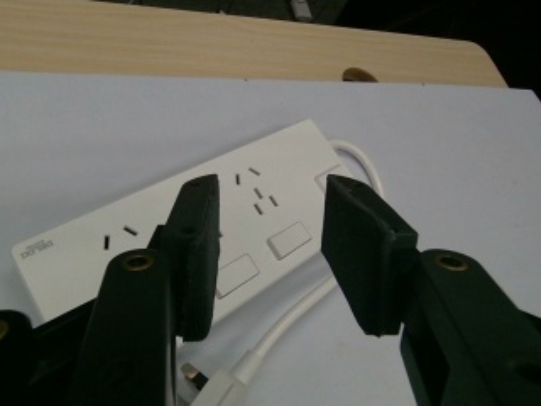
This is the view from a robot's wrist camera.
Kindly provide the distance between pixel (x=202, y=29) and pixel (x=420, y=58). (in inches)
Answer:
Roughly 10.5 in.
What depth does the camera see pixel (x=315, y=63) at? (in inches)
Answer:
Maybe 14.8 in.
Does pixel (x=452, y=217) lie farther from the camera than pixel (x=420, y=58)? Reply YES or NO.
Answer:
NO
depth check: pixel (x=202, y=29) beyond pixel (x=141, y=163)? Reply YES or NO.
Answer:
YES
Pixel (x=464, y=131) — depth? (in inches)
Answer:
Depth: 15.1 in.
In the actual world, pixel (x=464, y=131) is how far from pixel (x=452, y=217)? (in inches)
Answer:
It's about 4.3 in.
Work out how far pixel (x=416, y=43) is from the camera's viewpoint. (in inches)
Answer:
Depth: 18.2 in.
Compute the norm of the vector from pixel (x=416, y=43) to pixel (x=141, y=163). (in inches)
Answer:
Somewhere around 15.2 in.
